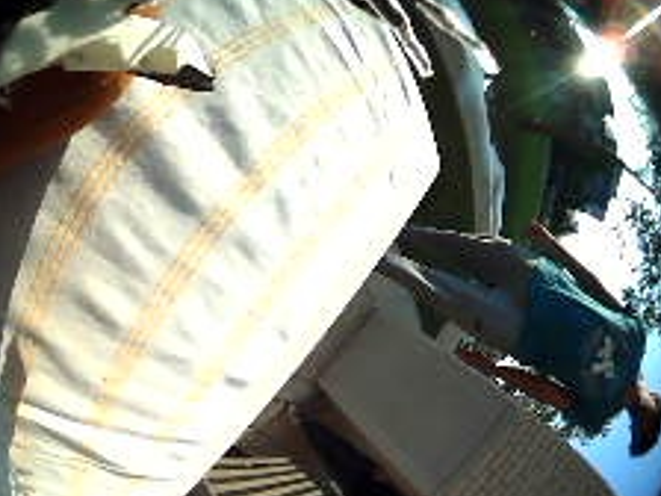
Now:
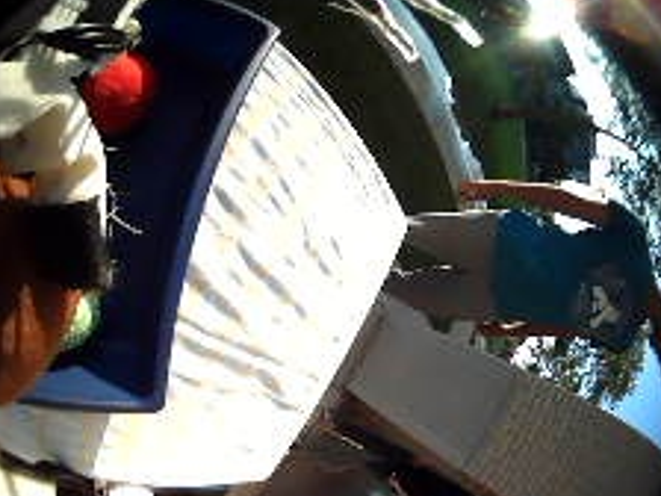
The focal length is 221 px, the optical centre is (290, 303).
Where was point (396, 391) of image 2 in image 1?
[372, 397]
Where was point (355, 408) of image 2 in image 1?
[324, 406]
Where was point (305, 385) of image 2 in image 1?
[171, 453]
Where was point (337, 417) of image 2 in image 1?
[303, 412]
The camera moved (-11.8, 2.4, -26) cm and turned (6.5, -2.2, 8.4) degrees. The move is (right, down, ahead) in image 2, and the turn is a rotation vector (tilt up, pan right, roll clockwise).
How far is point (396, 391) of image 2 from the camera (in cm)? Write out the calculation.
In image 1: (372, 397)
Lens distortion: too large to triangulate
Depth by eye: about 155.6 cm
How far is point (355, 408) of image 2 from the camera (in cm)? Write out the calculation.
In image 1: (324, 406)
Lens distortion: too large to triangulate
Depth by eye: about 194.1 cm
